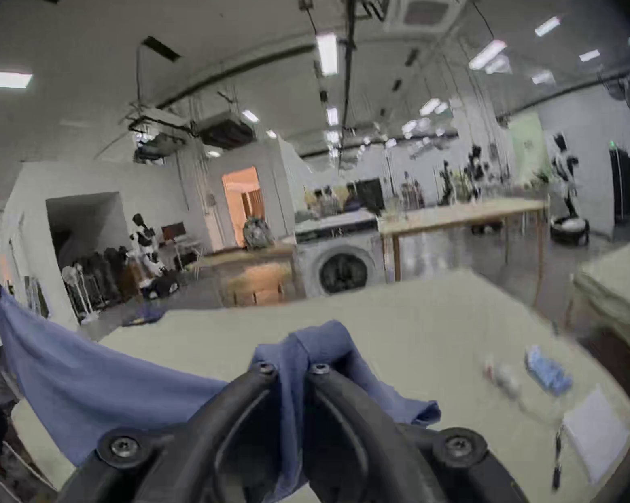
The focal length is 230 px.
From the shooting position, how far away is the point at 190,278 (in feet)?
15.202

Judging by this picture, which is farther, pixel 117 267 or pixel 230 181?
pixel 230 181

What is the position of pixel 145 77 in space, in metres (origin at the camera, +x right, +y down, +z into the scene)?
(-4.105, -4.474, 3.554)

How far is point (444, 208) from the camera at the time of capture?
2117 millimetres

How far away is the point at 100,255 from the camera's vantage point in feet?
11.556

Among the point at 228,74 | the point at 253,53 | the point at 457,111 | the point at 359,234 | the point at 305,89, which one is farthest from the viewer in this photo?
the point at 305,89

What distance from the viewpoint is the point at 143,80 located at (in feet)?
11.869

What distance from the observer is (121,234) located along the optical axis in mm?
4011

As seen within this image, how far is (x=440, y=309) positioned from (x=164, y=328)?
1.304 metres

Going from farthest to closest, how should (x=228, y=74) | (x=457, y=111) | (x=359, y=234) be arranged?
1. (x=457, y=111)
2. (x=228, y=74)
3. (x=359, y=234)

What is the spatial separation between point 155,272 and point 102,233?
2.639 metres

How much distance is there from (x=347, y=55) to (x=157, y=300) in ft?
18.607

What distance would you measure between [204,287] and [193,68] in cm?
546.3

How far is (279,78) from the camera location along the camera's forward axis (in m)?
5.974

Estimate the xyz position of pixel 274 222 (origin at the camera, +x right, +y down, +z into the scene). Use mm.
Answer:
(-1178, -858, 6632)

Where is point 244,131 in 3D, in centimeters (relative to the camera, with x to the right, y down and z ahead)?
(-182.1, -322.7, 540.6)

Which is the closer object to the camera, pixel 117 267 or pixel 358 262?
pixel 358 262

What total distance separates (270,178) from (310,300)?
19.156 feet

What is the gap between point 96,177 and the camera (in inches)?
124.52

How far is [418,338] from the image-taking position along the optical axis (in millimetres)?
664

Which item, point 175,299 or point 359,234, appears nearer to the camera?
point 359,234

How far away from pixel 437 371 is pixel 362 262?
1.142 m

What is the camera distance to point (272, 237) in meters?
1.898
